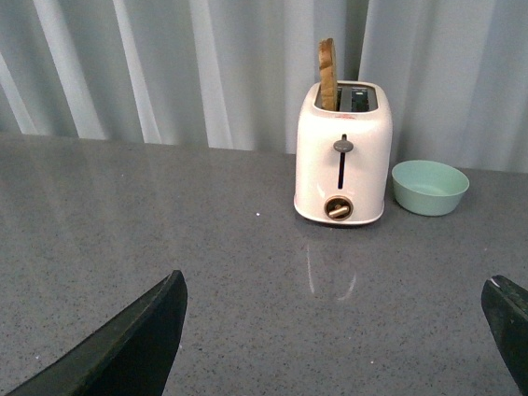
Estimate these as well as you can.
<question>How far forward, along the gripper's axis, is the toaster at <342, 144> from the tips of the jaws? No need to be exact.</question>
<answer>35 centimeters</answer>
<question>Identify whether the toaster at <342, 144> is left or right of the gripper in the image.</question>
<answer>right</answer>
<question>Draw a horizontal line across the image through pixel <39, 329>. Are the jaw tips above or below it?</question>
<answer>above</answer>
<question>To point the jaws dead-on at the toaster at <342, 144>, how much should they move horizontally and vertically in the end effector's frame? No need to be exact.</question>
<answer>5 centimeters right, 9 centimeters down</answer>
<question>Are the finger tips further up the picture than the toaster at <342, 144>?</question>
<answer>no</answer>
